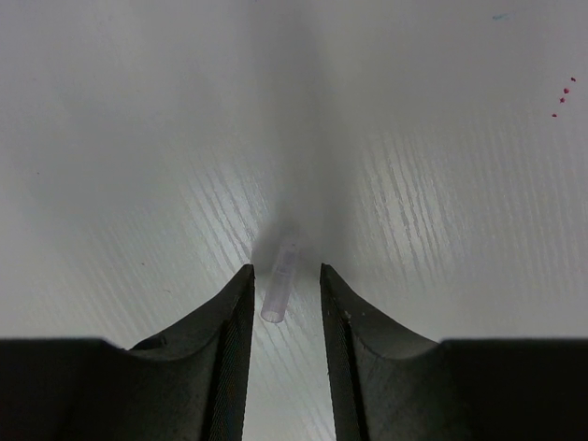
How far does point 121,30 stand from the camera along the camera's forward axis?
0.132 m

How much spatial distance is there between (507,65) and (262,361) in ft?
0.502

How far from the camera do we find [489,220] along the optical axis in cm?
14.1

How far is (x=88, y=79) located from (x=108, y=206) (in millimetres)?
50

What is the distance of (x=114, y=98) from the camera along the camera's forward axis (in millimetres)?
139

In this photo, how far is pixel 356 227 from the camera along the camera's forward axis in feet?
0.479

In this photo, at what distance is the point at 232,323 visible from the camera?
89mm

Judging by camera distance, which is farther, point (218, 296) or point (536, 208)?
point (536, 208)

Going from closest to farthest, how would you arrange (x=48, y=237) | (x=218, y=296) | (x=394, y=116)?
(x=218, y=296) < (x=394, y=116) < (x=48, y=237)

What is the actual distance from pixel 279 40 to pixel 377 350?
109 millimetres

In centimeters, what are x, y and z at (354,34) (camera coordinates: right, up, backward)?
(2.1, 6.5, -12.7)

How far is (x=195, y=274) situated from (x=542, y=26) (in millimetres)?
157

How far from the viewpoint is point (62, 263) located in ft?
0.526

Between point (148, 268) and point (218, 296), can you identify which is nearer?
point (218, 296)

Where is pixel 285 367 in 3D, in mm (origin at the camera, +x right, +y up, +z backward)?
(-4, -68, -167)

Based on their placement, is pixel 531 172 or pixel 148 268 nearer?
pixel 531 172

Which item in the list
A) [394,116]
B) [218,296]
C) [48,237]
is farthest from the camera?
[48,237]

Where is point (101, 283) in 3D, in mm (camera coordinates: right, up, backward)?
(-86, -28, -162)

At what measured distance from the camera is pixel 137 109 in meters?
0.139

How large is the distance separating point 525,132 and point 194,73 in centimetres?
12.2

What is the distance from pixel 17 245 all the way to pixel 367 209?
15.4cm

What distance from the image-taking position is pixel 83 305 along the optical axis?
0.166 metres

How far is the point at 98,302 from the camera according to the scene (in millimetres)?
165
